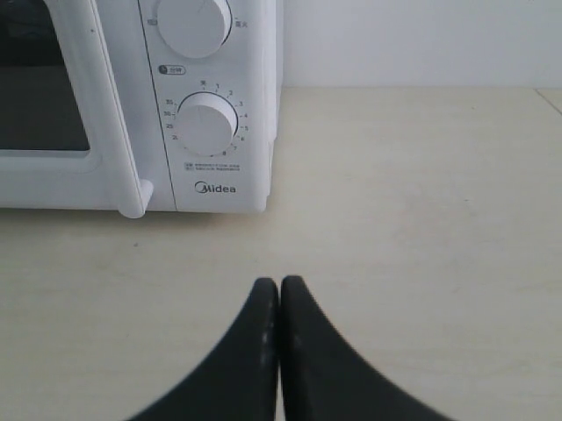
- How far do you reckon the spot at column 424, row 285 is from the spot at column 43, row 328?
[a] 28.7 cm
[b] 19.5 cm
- a
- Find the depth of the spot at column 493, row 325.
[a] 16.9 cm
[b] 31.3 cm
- b
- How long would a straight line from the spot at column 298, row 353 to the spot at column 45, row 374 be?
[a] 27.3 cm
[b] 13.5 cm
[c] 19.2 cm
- a
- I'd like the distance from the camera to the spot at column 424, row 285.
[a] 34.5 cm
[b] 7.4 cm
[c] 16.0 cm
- a
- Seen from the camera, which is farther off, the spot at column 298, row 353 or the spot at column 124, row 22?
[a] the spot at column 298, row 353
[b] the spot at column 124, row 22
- b
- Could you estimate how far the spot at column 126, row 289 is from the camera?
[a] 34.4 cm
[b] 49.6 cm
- a
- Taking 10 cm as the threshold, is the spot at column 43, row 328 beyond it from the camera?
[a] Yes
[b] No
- a
